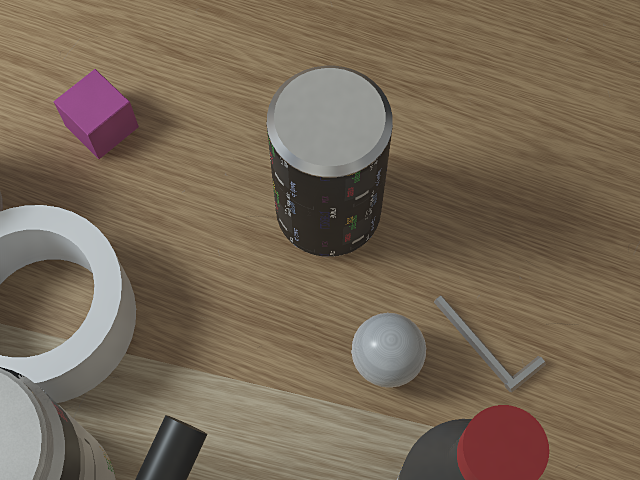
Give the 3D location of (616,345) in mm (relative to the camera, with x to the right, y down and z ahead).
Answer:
(177, 63, 605)

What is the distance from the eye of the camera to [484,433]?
35.3cm

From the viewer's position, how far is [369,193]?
55.6 cm

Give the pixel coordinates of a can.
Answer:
[329, 158]

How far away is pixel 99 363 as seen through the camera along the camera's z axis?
22.56 inches

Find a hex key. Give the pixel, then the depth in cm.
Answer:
(486,353), 59.8 cm

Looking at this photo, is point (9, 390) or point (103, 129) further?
point (103, 129)

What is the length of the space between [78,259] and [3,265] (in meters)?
0.044

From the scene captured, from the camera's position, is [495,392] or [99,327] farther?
[495,392]

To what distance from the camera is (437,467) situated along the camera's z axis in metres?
0.407

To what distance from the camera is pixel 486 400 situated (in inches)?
23.35

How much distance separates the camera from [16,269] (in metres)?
0.622

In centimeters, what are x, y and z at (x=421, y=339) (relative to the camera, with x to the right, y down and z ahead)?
(5.7, 5.6, 57.3)

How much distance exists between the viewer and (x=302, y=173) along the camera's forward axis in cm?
52.1

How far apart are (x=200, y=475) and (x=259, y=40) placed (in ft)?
0.958

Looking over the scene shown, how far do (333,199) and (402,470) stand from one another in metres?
0.162

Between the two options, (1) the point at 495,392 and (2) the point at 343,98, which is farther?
(1) the point at 495,392

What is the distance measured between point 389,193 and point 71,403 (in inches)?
9.16

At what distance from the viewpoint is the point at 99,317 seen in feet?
1.841
